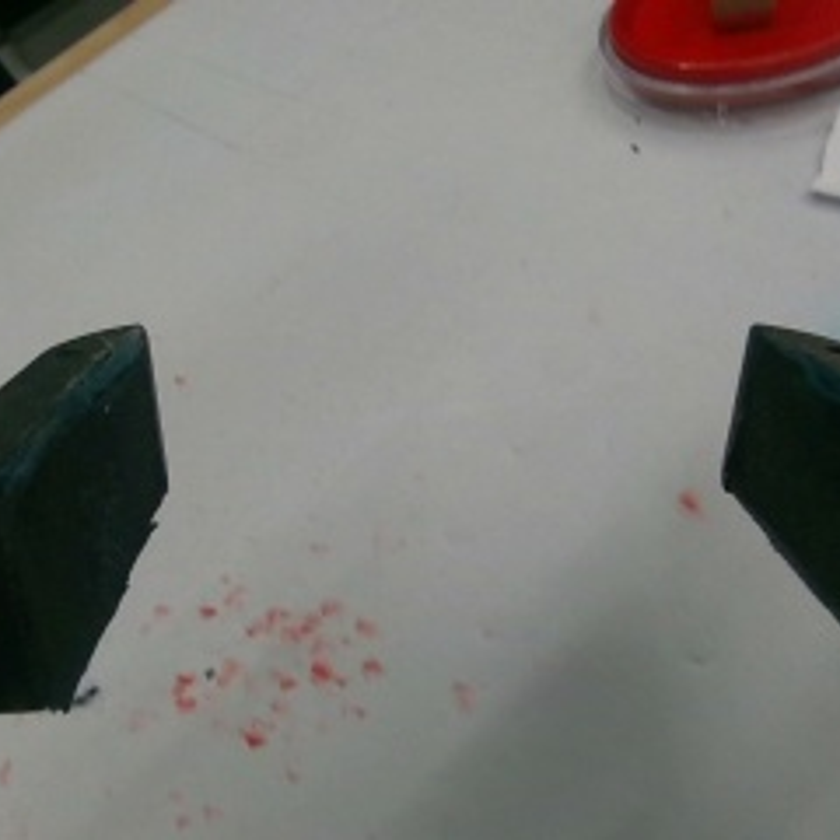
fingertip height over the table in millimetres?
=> about 51 mm
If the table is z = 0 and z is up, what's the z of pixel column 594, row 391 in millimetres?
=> about 0 mm
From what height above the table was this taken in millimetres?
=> about 131 mm
